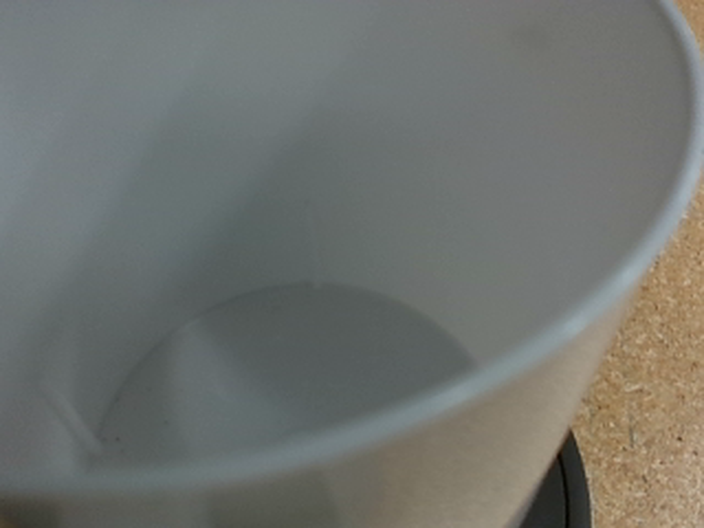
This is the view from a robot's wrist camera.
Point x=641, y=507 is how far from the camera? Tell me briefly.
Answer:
That's 17.1 centimetres.
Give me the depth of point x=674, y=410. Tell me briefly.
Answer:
Depth: 19.0 centimetres.
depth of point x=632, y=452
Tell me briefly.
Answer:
Somewhere near 18.1 centimetres.
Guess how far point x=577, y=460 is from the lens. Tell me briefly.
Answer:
14.6 centimetres, roughly.
